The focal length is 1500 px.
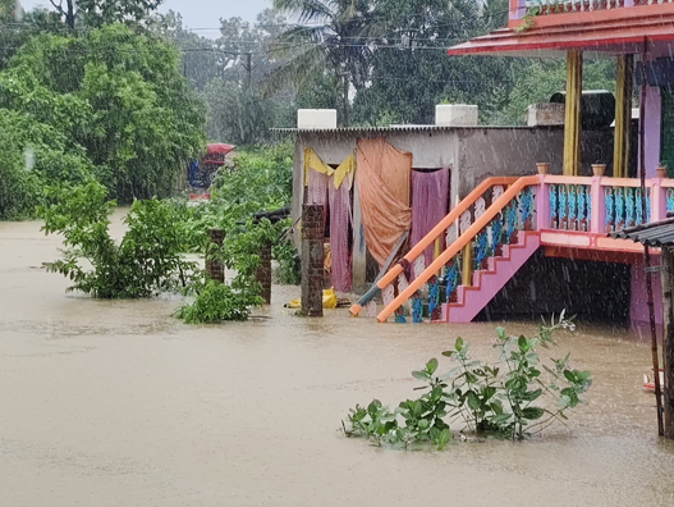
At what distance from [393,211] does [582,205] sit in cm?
393

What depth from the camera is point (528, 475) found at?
10938mm

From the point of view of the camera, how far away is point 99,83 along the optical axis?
46.9 metres

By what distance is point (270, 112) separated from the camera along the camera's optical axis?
65.9m

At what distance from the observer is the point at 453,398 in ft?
40.7

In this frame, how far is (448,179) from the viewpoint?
2101cm

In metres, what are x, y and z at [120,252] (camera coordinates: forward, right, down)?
(22.42, -3.23, -0.01)

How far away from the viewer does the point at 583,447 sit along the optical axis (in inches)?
470

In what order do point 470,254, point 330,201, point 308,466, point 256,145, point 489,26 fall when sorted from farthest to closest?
1. point 256,145
2. point 489,26
3. point 330,201
4. point 470,254
5. point 308,466

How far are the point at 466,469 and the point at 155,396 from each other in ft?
13.2

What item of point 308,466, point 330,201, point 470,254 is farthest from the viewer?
point 330,201

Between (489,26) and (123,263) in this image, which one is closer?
(123,263)

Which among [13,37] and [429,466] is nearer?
[429,466]

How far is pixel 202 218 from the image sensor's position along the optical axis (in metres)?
27.8

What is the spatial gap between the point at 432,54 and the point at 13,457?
36.4 m

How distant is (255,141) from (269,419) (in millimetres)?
51233

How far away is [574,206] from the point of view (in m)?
18.8

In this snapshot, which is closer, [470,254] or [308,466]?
[308,466]

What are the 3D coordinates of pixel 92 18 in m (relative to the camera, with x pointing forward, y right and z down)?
(52.57, -8.57, -8.23)

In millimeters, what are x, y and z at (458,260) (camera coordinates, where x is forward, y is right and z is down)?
(19950, 1622, 94)

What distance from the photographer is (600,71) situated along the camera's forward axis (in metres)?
50.2

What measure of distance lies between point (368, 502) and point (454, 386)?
2.69 m

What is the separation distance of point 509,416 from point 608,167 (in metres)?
10.4
